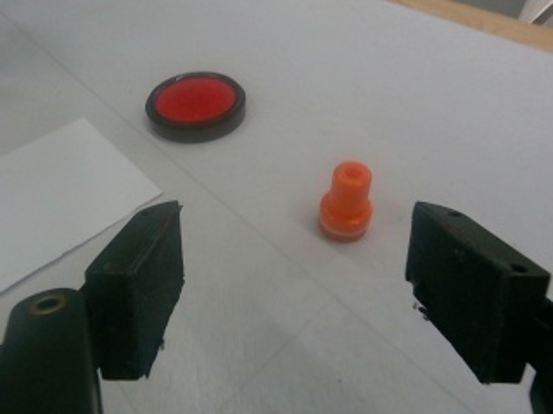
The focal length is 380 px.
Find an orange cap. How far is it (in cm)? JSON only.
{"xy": [344, 209], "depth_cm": 18.1}
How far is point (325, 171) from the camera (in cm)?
22.6
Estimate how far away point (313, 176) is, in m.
0.224
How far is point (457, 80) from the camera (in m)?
0.286
